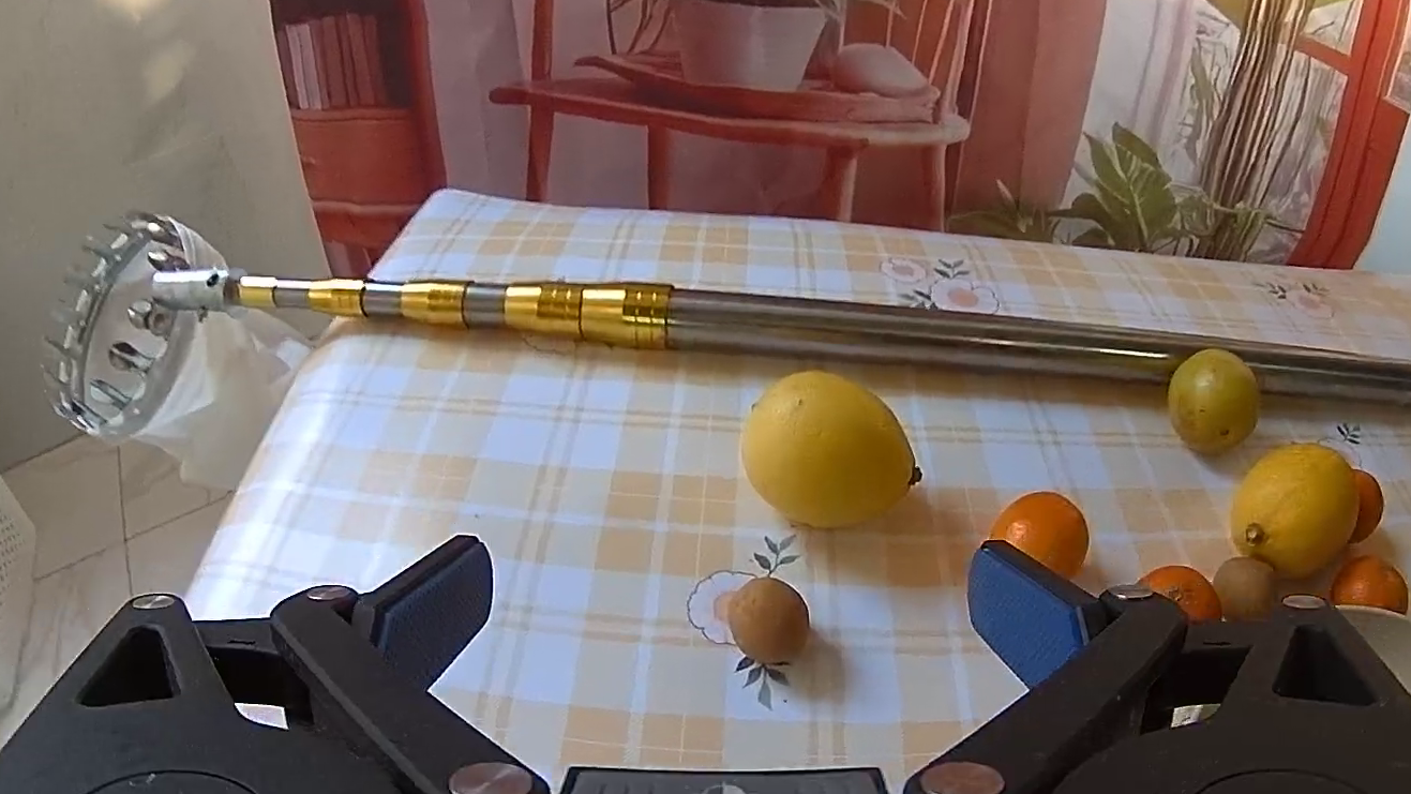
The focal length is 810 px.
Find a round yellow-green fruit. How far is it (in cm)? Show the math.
Location: (826, 452)
Endpoints: (765, 391), (884, 511)
Apparent span = sqrt((884 - 765)**2 + (511 - 391)**2) = 169 px
Real span ~ 6.1 cm
Distance from the camera = focal length * real span / apparent span = 810 * 6.1 / 169 = 29.2 cm
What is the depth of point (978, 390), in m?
0.363
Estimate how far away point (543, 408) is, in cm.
34.7
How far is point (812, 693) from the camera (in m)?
0.244
